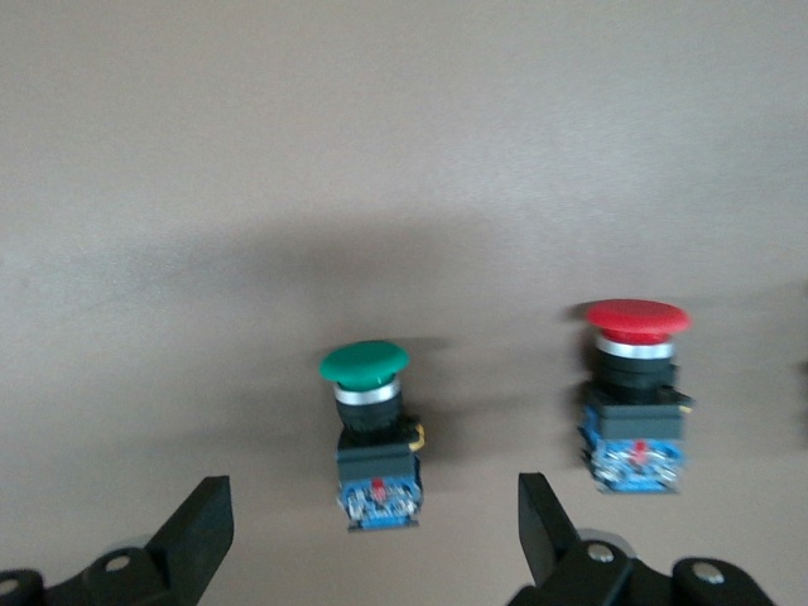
Measured at the fingertips, my distance to the red button seen at x=626, y=321 is 11.3 centimetres.
